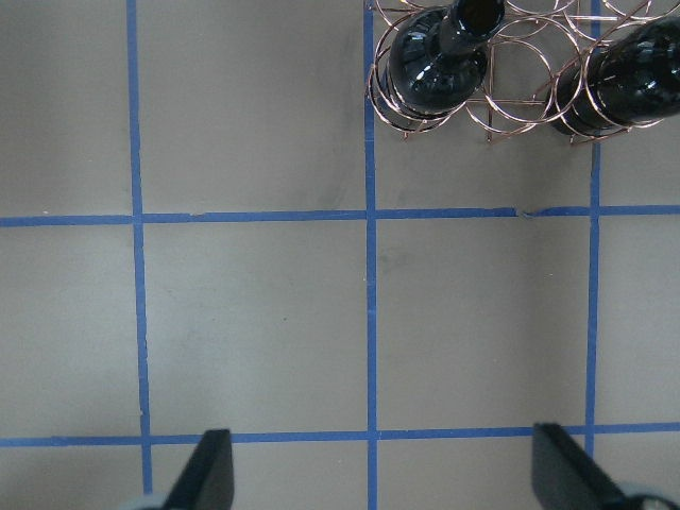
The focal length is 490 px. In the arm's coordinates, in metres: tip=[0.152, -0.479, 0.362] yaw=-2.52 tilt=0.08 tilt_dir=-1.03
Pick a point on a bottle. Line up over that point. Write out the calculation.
Bottle: at (633, 74)
Going straight down, the gripper lands at: (353, 305)
Offset right in the picture ≈ 0.205 m
Offset up in the picture ≈ 0.184 m
Picture right, in the arm's axes = (cos(yaw), sin(yaw)) = (cos(-2.52), sin(-2.52)) = (-0.813, -0.582)
Picture up, in the arm's axes = (-sin(yaw), cos(yaw)) = (0.582, -0.813)
Move = offset right · picture right + offset up · picture up = 0.205 · (-0.813, -0.582) + 0.184 · (0.582, -0.813) = (-0.060, -0.269) m
New position = tip + move = (0.152, -0.479) + (-0.060, -0.269) = (0.092, -0.748) m
Distance to move = √((-0.060)² + (-0.269)²) = 0.276 m
Lined up already (within 0.02 m)? 0.276 ≥ 0.02, so no
